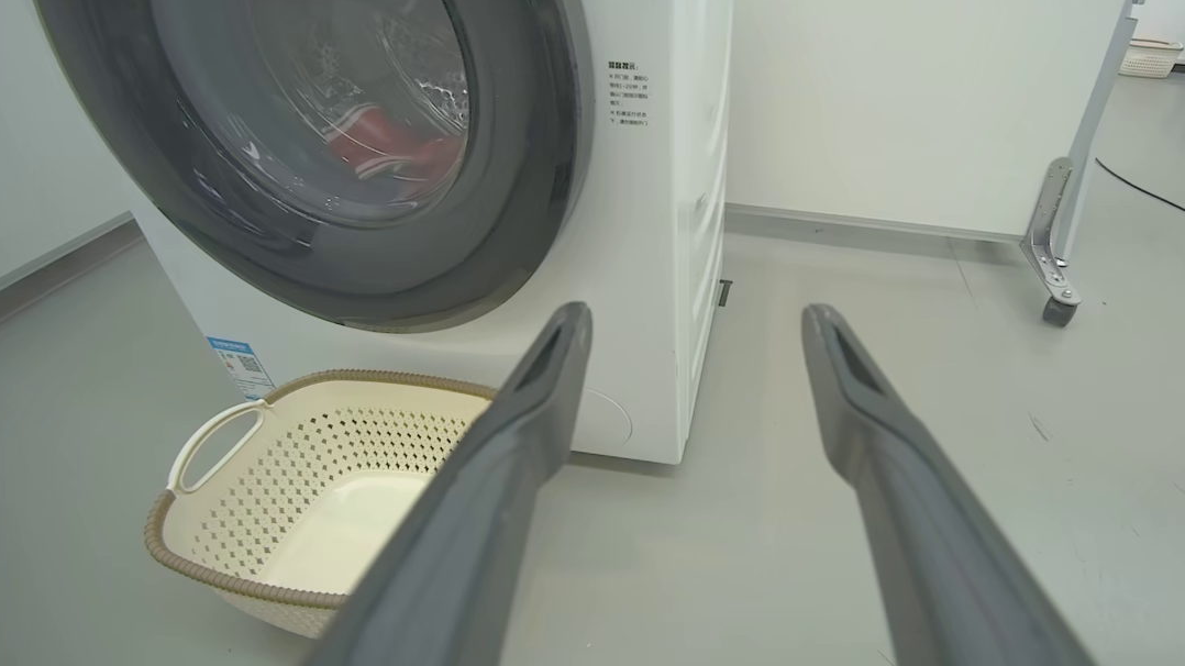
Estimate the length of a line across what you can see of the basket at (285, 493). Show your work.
Real span ≈ 23.1 cm
Edge pixels: (216, 590), (374, 372)
Apparent span = sqrt((374 - 216)^2 + (590 - 372)^2) = 269 px
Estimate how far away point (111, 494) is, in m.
0.594
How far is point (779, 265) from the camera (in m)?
1.030
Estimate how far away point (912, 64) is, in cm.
83.9
